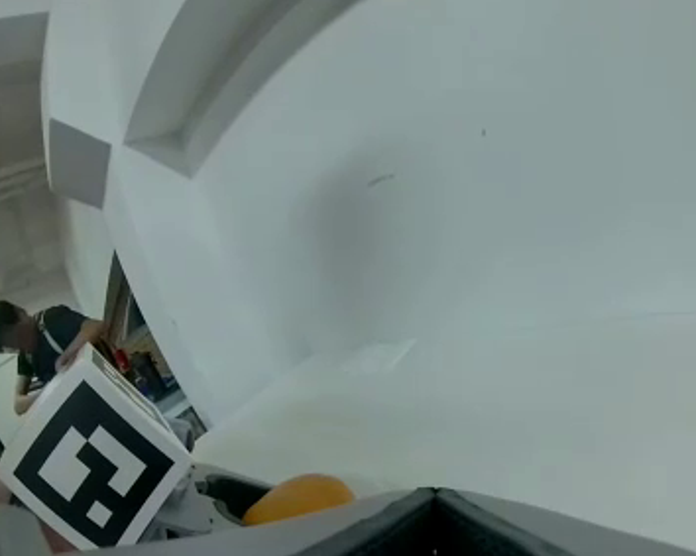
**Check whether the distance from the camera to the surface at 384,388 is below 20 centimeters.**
No.

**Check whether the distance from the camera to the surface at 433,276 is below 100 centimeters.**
Yes.

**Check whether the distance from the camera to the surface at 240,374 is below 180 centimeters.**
Yes.

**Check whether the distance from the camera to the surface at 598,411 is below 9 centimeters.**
No.

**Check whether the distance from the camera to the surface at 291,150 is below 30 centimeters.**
No.

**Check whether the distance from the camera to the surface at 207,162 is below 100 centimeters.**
Yes.

